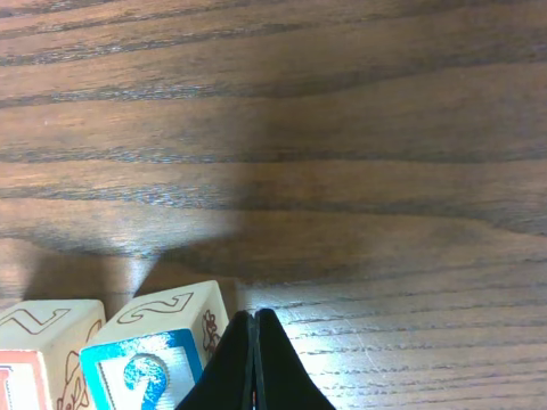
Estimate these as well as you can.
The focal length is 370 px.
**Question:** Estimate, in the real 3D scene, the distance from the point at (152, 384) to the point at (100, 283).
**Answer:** 4.4 cm

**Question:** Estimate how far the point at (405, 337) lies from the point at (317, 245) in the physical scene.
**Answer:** 3.8 cm

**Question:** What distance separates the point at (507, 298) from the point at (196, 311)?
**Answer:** 8.6 cm

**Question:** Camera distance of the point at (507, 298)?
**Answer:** 10.7 cm

